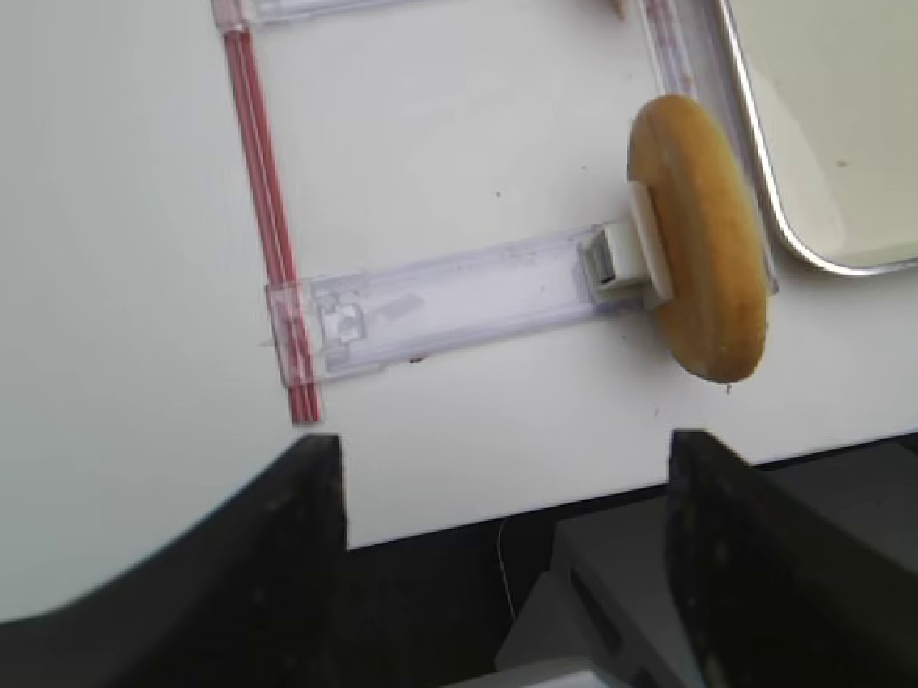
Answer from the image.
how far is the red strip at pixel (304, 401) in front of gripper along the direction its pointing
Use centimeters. It's 15.3 cm.
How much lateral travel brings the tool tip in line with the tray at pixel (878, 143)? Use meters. Just about 0.151 m to the right.
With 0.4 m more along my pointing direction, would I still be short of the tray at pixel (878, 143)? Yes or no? no
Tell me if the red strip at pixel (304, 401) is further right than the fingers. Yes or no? no
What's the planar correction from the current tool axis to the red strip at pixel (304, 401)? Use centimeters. Shift 7.4 cm to the left and 6.7 cm down.
